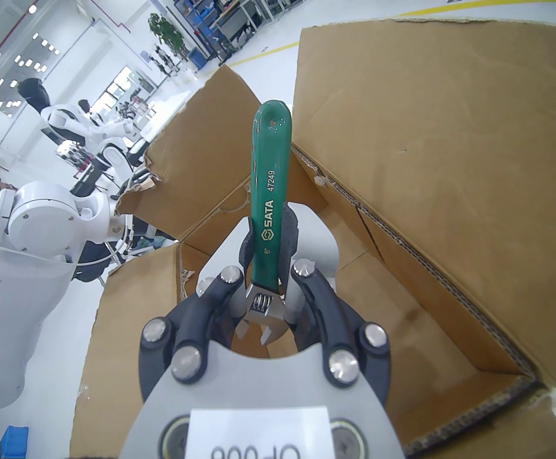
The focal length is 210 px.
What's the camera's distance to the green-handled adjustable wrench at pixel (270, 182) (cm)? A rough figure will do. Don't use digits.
Twelve centimetres.
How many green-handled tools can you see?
Just one
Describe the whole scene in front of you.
My gripper is holding a tool with a green handle above an open cardboard box whose flaps are spread out. White robot arms are on the left, and a bright indoor space with a pale floor, shelving and a green plant is in the background.
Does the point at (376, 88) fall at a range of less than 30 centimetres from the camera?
Yep.
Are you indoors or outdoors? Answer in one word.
Indoors
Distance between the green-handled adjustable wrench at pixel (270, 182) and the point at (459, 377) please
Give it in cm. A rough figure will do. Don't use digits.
Twenty-seven centimetres.
